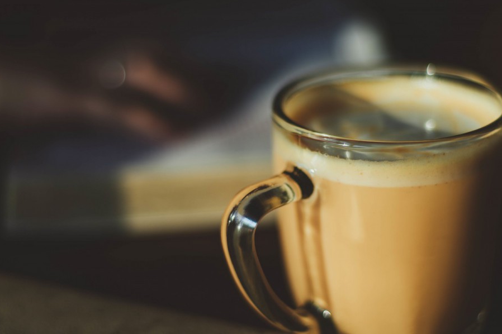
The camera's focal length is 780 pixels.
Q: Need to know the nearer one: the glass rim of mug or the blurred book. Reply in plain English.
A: In the comparison between the glass rim of mug and the blurred book, the closer to the camera is the glass rim of mug.
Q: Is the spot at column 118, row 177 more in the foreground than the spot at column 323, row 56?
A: yes
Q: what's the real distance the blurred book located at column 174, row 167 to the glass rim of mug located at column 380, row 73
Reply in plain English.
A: The direct distance between the blurred book located at column 174, row 167 and the glass rim of mug located at column 380, row 73 works out to 112 mm.
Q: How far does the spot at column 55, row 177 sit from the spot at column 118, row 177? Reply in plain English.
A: The real-world distance between the spot at column 118, row 177 and the spot at column 55, row 177 is approximately 27 mm.
